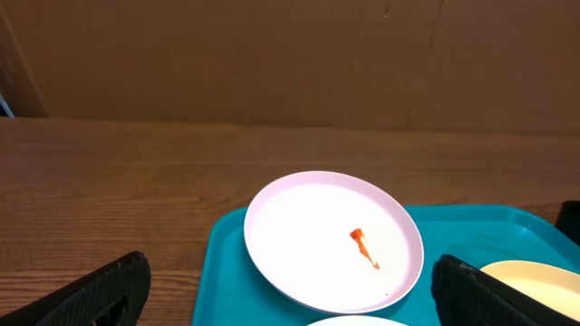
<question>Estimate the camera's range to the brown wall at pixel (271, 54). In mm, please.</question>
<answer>540 millimetres</answer>
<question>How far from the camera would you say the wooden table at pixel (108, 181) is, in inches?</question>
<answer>16.1 inches</answer>
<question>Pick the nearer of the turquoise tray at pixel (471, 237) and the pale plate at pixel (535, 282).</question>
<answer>The pale plate</answer>
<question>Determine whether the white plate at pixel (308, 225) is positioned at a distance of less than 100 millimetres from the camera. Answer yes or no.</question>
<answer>No</answer>
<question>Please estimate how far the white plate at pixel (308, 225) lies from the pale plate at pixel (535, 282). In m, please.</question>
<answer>0.234 metres</answer>
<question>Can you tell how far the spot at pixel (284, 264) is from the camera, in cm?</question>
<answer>29.2 centimetres</answer>
